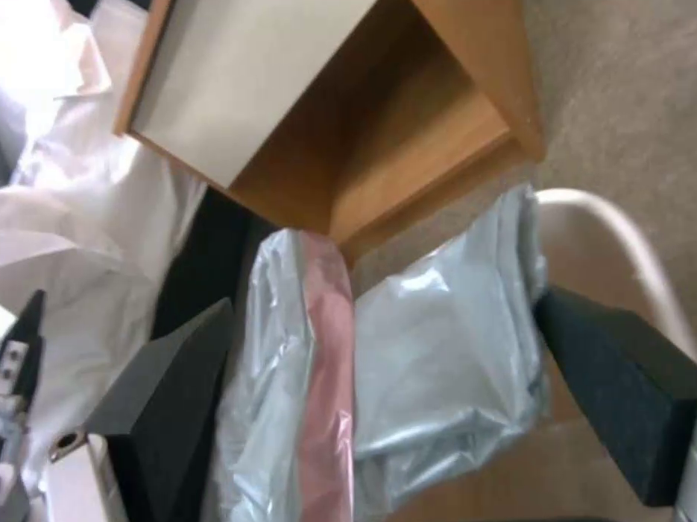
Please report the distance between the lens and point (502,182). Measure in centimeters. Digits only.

55.5

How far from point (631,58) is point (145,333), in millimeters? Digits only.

712

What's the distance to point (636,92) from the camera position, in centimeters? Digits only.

44.5

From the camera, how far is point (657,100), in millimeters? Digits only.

426

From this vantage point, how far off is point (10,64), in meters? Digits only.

0.585

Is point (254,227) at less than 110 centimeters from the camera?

yes

